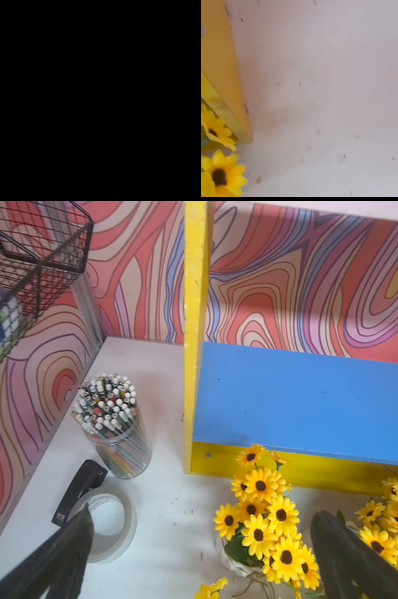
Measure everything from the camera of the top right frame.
Along the camera's viewing axis, the bare tabletop @ (369,111) is 12.7 in out.
The camera sees the point at (284,105) at a depth of 12.9 in.
The image puts the point at (285,32) at a depth of 14.4 in.
The estimated distance from the bare tabletop @ (369,111) to the point at (284,105) is 4.0 in.
The range from the camera to the point at (380,164) is 11.7 in.
Relative to the camera, the point at (303,124) sits at a depth of 12.5 in.
